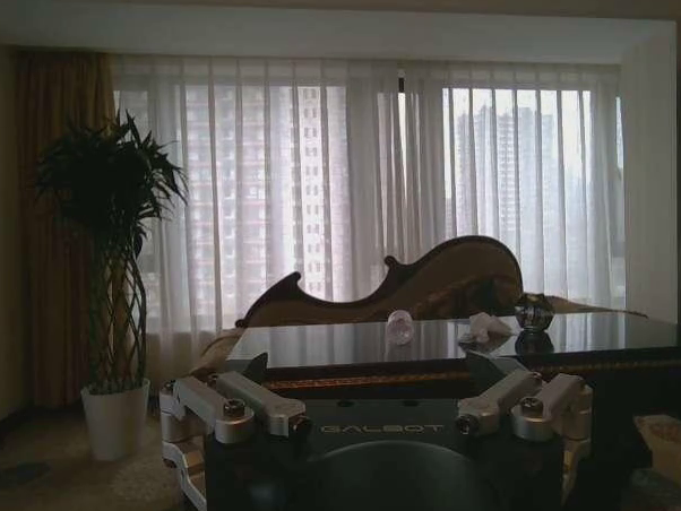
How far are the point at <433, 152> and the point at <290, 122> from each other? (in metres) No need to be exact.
Close to 1.04 m.
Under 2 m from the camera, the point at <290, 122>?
nope
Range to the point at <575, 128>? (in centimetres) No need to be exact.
Somewhere near 330 cm.
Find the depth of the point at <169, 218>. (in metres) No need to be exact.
About 2.99 m.
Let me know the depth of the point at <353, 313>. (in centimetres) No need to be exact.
I'd say 245 cm.
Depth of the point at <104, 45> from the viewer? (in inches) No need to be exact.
105 in from the camera.
